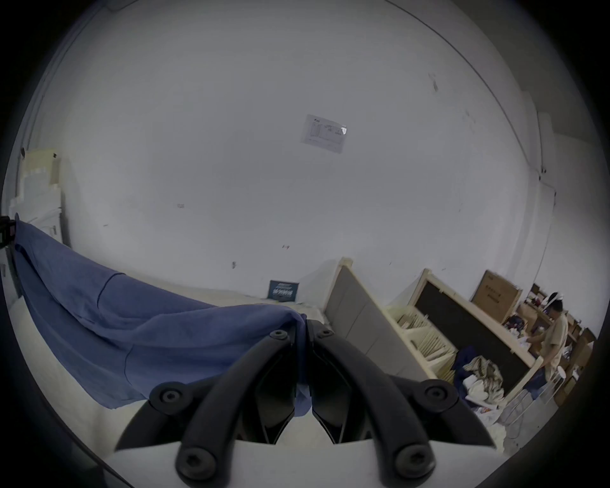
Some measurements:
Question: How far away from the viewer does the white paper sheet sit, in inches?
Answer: 32

